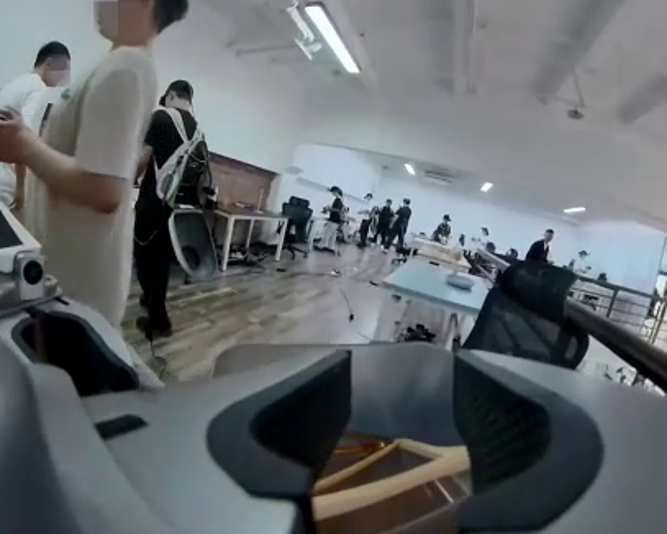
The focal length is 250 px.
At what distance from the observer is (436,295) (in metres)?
1.528

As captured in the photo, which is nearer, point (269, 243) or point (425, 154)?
point (425, 154)

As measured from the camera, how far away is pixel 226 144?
10.867 ft

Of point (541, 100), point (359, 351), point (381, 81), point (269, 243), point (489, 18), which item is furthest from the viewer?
point (269, 243)

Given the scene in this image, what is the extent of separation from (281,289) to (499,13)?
403.5 cm

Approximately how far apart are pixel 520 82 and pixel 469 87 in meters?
0.750

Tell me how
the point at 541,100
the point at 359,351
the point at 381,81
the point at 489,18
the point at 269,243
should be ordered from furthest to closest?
the point at 269,243
the point at 381,81
the point at 541,100
the point at 489,18
the point at 359,351

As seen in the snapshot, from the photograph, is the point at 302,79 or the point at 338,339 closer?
the point at 338,339

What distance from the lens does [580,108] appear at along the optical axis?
5.072 feet

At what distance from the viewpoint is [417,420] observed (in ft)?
1.381

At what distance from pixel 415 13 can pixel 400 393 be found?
10.863 feet

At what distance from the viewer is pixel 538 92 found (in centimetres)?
209.0

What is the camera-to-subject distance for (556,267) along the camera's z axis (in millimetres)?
620

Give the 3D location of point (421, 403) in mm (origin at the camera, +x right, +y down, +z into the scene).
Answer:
(151, 261, 420)

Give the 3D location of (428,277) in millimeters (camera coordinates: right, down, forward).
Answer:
(778, 103, 1951)

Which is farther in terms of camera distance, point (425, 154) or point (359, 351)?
point (425, 154)

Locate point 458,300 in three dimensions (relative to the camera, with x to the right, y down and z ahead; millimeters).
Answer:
(797, 241, 1477)

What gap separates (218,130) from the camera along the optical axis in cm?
309.4

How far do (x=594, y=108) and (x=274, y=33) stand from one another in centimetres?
478.3

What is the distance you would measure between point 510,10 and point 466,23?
0.489 m

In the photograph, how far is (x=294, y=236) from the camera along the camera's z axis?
15.518ft

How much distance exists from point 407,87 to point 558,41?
241.7cm

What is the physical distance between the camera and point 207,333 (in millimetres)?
1993
